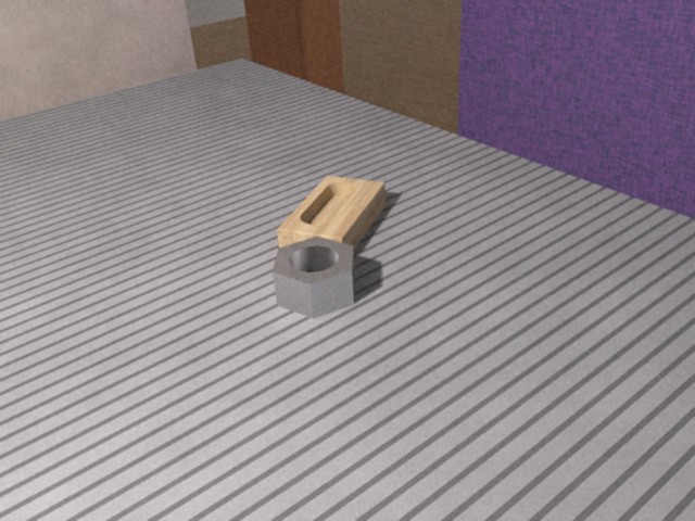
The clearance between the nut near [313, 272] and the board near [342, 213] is 0.3 inches.
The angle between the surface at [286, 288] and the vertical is 0 deg.
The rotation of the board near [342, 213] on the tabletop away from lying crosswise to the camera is 68 deg.
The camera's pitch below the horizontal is 32 deg.
